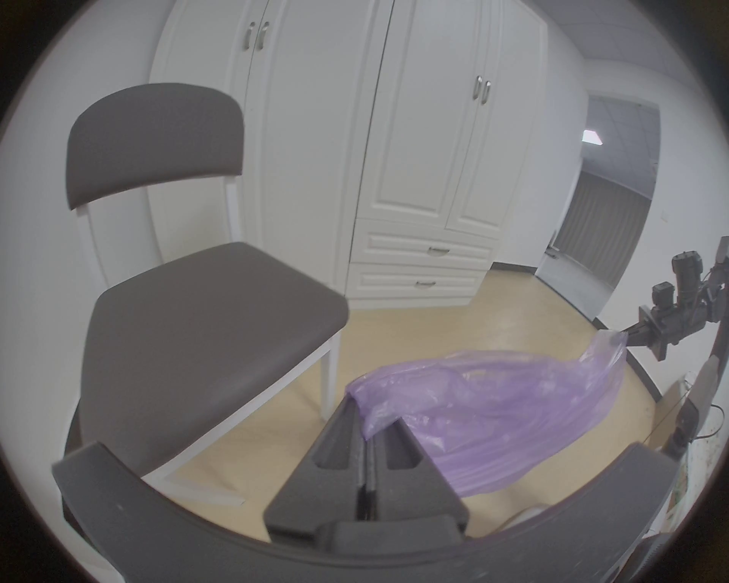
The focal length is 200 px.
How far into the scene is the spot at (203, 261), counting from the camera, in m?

Approximately 0.32 m.

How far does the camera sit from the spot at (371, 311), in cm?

Roughly 98 cm.

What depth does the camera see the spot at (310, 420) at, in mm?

Around 505 mm.

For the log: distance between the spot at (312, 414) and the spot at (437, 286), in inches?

roughly 32 in

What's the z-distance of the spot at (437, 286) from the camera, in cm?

It's 99 cm away.

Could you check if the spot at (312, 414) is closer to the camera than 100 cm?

yes

